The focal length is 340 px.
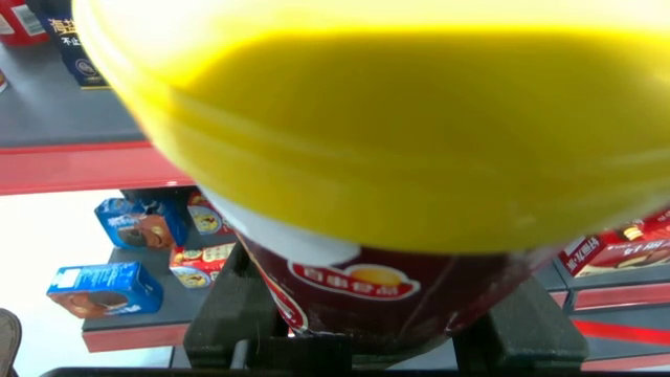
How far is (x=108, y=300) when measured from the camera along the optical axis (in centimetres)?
53.0

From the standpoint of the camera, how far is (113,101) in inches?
12.26

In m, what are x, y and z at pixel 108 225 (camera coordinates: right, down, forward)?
(-0.410, 0.060, 0.623)

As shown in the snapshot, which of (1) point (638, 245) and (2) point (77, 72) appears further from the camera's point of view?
(1) point (638, 245)

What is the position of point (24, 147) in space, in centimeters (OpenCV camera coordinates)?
(-25.1, -3.7, 27.7)

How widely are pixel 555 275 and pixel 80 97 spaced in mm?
779

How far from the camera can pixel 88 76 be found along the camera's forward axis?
0.31m

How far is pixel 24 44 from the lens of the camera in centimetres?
36.9

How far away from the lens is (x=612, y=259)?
0.61 metres

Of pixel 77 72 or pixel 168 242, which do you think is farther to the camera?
pixel 168 242

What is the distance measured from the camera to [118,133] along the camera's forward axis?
0.929 feet

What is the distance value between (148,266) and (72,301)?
0.13 meters

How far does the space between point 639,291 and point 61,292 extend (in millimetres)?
983

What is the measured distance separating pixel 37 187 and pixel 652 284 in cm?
91.7

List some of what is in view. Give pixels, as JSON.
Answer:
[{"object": "yellow lid", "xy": [397, 156]}]

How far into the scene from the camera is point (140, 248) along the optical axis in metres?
0.66

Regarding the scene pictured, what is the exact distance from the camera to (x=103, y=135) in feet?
0.93
